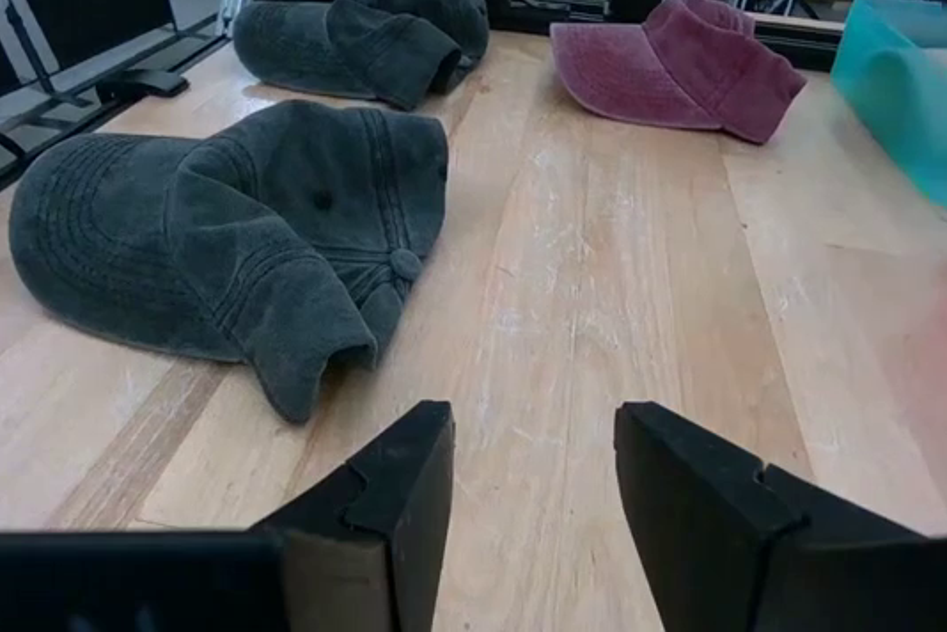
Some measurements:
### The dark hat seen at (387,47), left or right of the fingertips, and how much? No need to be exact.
Maybe 8 centimeters to the left.

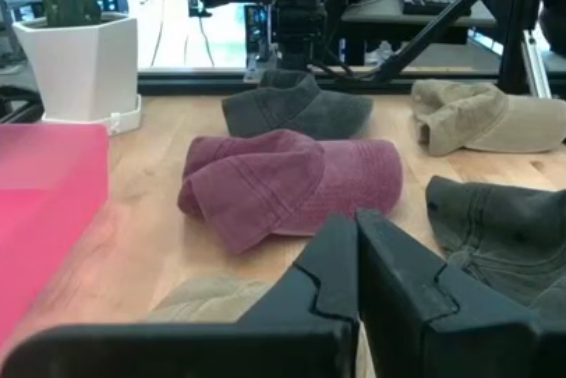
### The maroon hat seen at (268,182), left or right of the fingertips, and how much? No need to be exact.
Maybe 4 centimeters to the left.

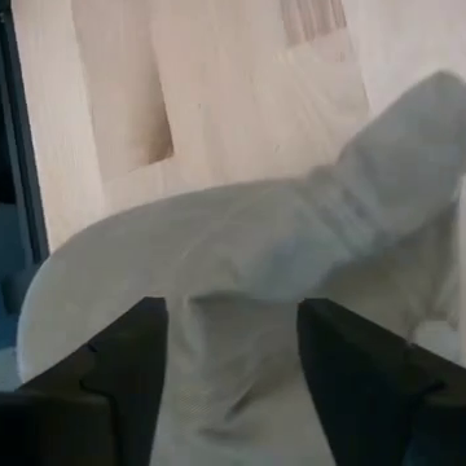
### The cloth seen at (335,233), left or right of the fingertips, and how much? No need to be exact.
Maybe 4 centimeters to the right.

